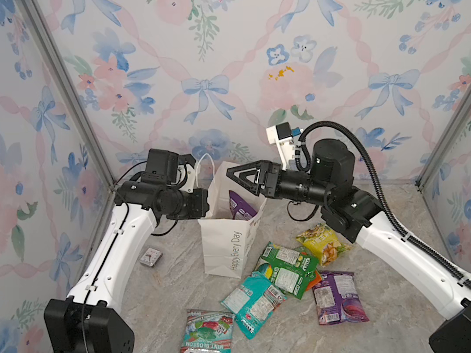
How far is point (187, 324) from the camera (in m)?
0.867
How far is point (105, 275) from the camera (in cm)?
46.5
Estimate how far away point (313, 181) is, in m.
0.600
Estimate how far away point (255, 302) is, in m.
0.889
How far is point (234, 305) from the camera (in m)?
0.891
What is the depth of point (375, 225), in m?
0.528
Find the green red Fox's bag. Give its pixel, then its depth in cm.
(210, 333), 84.2 cm
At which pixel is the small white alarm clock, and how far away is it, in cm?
(152, 256), 99.9 cm
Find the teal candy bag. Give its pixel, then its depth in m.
(256, 301), 0.890 m
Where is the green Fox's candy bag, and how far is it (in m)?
(292, 269), 0.945 m
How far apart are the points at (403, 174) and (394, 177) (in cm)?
3.1
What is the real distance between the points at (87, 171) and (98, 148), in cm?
8.7
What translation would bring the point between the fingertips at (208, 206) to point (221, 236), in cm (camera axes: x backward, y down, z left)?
0.8, 7.5, -3.4
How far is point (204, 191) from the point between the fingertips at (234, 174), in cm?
9.3
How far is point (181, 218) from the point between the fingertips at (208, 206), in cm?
10.4
